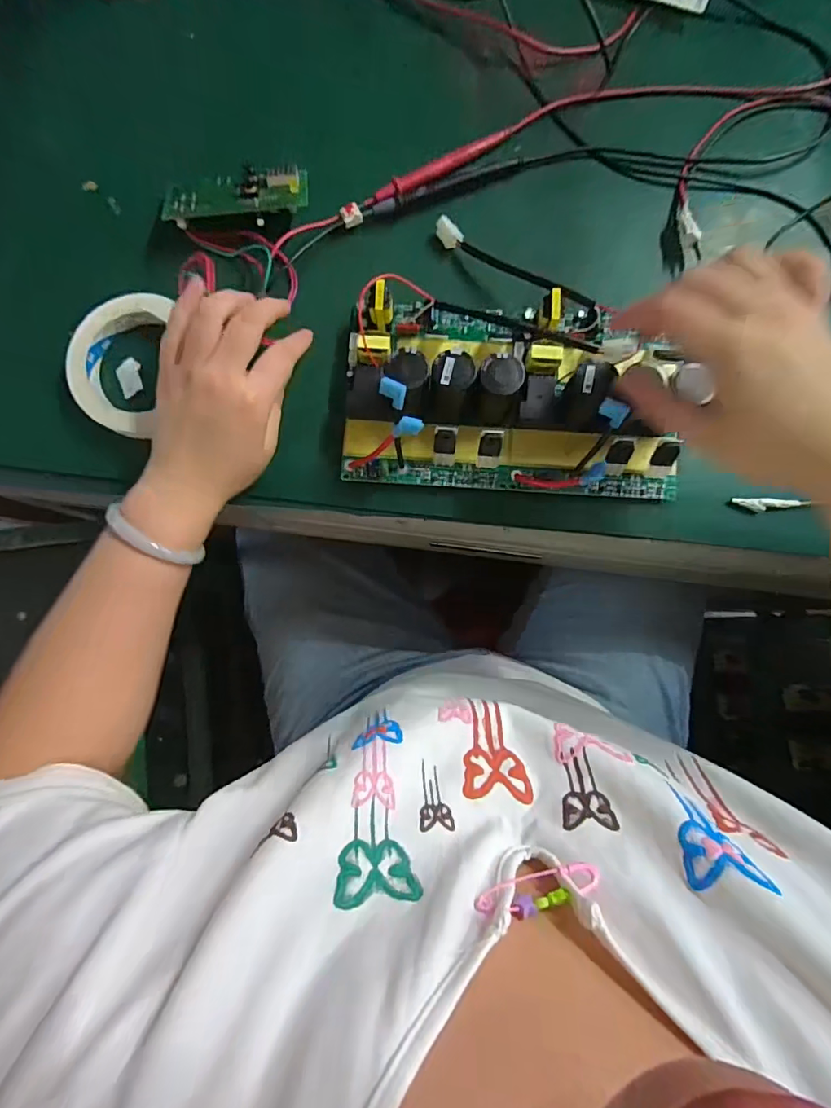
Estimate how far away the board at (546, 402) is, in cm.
33.7
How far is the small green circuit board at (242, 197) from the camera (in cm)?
36.7
